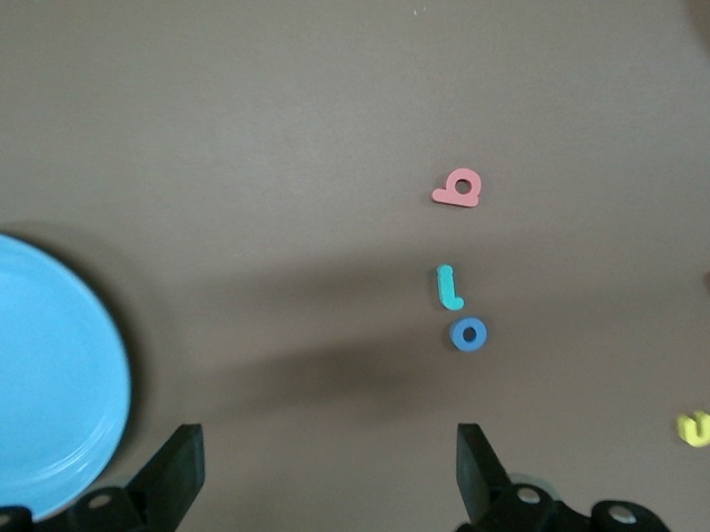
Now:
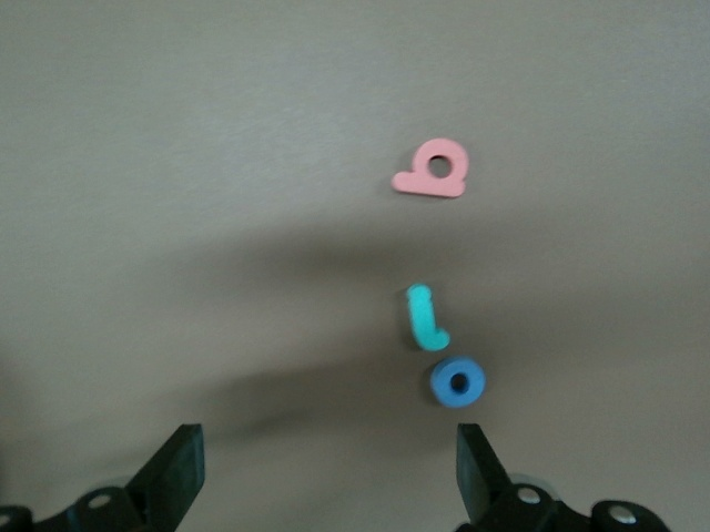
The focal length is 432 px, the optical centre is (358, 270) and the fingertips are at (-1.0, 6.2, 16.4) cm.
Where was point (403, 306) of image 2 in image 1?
[433, 279]
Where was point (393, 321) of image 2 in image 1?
[425, 290]
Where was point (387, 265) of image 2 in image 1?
[424, 250]
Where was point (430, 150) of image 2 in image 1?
[457, 175]
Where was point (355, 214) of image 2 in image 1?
[405, 215]
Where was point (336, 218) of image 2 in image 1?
[392, 217]
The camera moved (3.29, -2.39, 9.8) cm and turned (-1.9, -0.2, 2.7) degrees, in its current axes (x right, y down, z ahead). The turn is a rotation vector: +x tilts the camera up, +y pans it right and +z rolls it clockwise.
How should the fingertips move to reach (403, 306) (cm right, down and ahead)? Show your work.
In image 1: (433, 279)
Lens distortion: small
With the camera's turn undone = (433, 279) rotated by (1.9, 0.2, -2.7) degrees = (435, 261)
Disparity in y = 261 - 306 = -45 px
Pixels from centre = 261 - 270 = -9 px
Depth = (focal length * move down - pixels from centre * move ahead) / disparity = (432 * (-2.39) - (-9) * 9.8) / (-45) = (-1032.48 - (-88.2)) / (-45) = -944.28 / (-45) = 21.0 cm
Right of the camera = (x - centre x) * depth / focal length = (403 - 358) * 21.0 / 432 = 2.2 cm
Down from the camera = (y - centre y) * depth / focal length = (306 - 270) * 21.0 / 432 = 1.8 cm
Offset = (right, down, depth) - fingertips = (2.2, 1.8, 21.0) - (-1.0, 6.2, 16.4) = (3.2, -4.4, 4.6) cm
If I closed now, would that point be between the fingertips? no
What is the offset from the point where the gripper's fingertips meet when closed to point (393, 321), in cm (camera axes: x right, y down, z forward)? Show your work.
In image 1: (425, 290)
Lens distortion: small
With the camera's turn undone = (425, 290) rotated by (1.9, 0.2, -2.7) degrees = (427, 272)
Disparity in y = 272 - 321 = -49 px
Pixels from centre = 272 - 270 = 2 px
Depth = (focal length * move down - pixels from centre * move ahead) / disparity = (432 * (-2.39) - 2 * 9.8) / (-49) = (-1032.48 - 19.6) / (-49) = -1052.08 / (-49) = 21.5 cm
Right of the camera = (x - centre x) * depth / focal length = (393 - 358) * 21.5 / 432 = 1.7 cm
Down from the camera = (y - centre y) * depth / focal length = (321 - 270) * 21.5 / 432 = 2.5 cm
Offset = (right, down, depth) - fingertips = (1.7, 2.5, 21.5) - (-1.0, 6.2, 16.4) = (2.7, -3.7, 5.1) cm
If I closed now, would that point be between the fingertips? no
